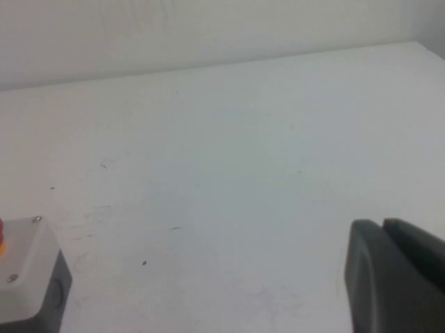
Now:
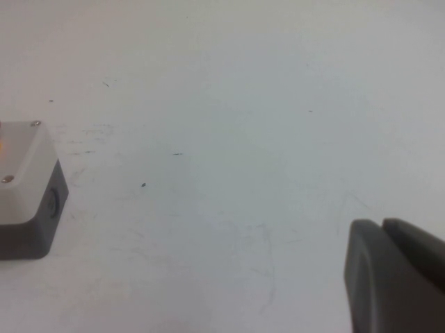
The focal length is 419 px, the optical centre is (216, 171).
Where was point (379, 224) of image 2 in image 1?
on the gripper
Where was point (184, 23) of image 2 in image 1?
[173, 98]
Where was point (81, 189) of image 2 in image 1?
[84, 274]
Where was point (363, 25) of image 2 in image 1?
[340, 81]
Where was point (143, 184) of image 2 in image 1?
[144, 262]
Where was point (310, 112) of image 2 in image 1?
[298, 171]
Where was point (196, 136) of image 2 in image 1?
[191, 207]
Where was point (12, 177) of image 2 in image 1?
[16, 275]
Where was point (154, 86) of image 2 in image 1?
[148, 162]
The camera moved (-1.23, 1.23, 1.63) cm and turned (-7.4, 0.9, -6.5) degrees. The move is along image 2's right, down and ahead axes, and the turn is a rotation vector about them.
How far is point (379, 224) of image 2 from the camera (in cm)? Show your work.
In image 1: it moves with the camera, so can't triangulate
Depth by eye ~ 10.5 cm
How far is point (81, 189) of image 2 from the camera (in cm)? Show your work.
In image 1: (84, 274)
Lens distortion: small
Without the rotation = (84, 274) rotated by (7.4, -0.9, 6.5) degrees = (72, 203)
Shift in y = 203 - 189 = 14 px
Pixels from centre = 203 - 171 = 32 px
Depth = (focal length * move down - pixels from centre * move ahead) / shift = (419 * 1.23 - 32 * 1.63) / 14 = (515.37 - 52.16) / 14 = 463.21 / 14 = 33.1 cm
